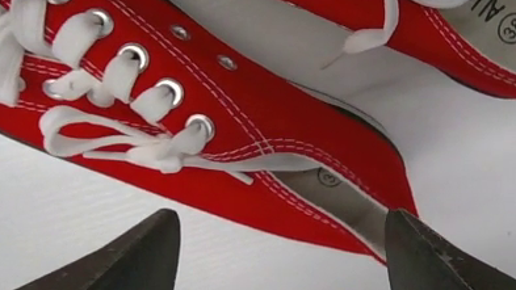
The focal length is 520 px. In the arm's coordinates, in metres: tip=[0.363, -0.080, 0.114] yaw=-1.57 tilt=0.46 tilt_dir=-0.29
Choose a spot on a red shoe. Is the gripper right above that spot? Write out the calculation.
Red shoe: at (11, 19)
Where the gripper would land: (266, 169)
Gap right in the picture: about -0.079 m
Gap up in the picture: about 0.051 m
Picture right, in the arm's axes = (cos(yaw), sin(yaw)) = (cos(-1.57), sin(-1.57)) = (0.001, -1.000)
Picture up, in the arm's axes = (-sin(yaw), cos(yaw)) = (1.000, 0.001)
Move = gap right * picture right + gap up * picture up = -0.079 * (0.001, -1.000) + 0.051 * (1.000, 0.001) = (0.051, 0.079) m
New position = tip + move = (0.363, -0.080) + (0.051, 0.079) = (0.414, -0.001) m
Length of the move = sqrt(0.051^2 + 0.079^2) = 0.094 m
Lined up (within 0.02 m)? 0.094 >= 0.02, so no
